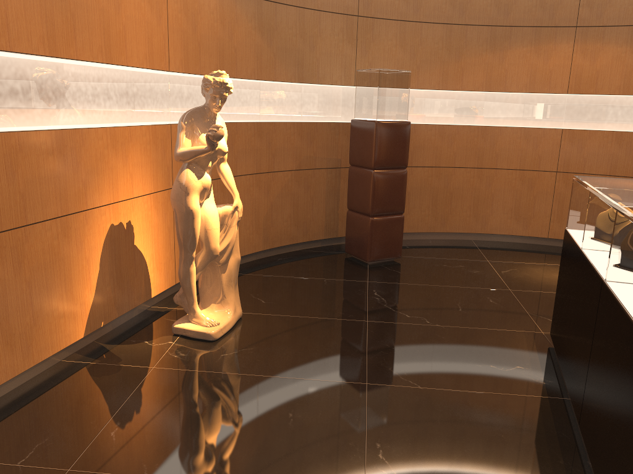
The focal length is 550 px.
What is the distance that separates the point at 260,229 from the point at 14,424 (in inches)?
129

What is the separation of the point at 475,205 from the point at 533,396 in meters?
3.97

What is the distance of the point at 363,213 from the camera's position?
5.75 m

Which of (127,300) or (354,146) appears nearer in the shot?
(127,300)

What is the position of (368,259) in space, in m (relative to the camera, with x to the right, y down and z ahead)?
(0.54, 0.24, 5.77)

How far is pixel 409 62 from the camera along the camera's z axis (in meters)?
6.38

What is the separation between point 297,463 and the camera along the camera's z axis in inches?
101

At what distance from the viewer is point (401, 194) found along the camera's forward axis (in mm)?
5773

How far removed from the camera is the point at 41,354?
325cm

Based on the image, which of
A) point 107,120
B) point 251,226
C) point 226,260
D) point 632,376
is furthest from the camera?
point 251,226

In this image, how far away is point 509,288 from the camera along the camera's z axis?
17.0ft

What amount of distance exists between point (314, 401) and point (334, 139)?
372cm

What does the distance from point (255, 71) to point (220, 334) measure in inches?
107

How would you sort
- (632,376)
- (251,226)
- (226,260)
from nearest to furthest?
(632,376) < (226,260) < (251,226)

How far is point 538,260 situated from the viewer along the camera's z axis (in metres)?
6.22

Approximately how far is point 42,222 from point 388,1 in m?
4.59

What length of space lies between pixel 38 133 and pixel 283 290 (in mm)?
2493

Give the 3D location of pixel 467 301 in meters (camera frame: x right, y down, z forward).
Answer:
(1.32, 0.57, 4.81)

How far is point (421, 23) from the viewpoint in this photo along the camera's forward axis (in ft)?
20.7

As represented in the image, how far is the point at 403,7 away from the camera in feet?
20.4

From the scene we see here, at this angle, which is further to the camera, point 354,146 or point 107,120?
point 354,146

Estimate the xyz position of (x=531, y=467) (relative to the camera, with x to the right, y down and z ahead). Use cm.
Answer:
(102, 109, 259)

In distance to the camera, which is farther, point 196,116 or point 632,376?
point 196,116
